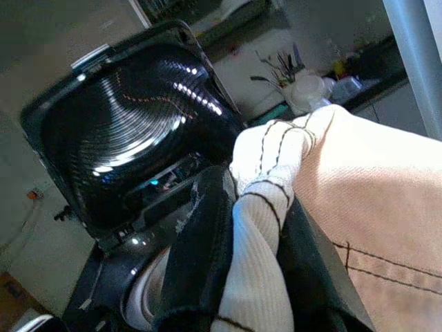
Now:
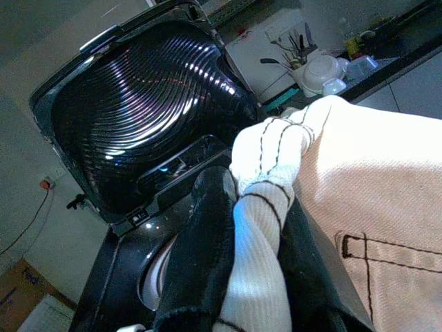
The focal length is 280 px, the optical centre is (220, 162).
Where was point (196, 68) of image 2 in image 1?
[185, 88]
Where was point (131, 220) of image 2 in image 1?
[117, 236]
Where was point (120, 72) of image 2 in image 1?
[111, 91]
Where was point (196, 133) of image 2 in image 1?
[184, 151]
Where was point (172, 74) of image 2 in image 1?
[161, 93]
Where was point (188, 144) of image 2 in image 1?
[175, 161]
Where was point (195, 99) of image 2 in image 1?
[184, 119]
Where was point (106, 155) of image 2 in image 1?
[94, 172]
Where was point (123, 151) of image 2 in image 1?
[112, 168]
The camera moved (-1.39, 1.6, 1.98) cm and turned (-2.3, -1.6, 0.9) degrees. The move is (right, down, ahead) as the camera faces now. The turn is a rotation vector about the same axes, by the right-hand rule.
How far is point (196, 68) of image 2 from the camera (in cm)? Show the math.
Match in image 1: (185, 88)
Lens distortion: small
With the camera's turn undone = (185, 88) rotated by (2.3, 1.6, -0.9) degrees = (191, 77)
Shift in y = 77 − 68 = 9 px, too small to triangulate
Estimated depth ≈ 66.3 cm
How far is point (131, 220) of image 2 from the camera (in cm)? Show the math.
Match in image 1: (117, 236)
Lens distortion: small
With the camera's turn undone = (117, 236) rotated by (2.3, 1.6, -0.9) degrees = (128, 225)
Shift in y = 225 − 220 = 5 px, too small to triangulate
Estimated depth ≈ 77.9 cm
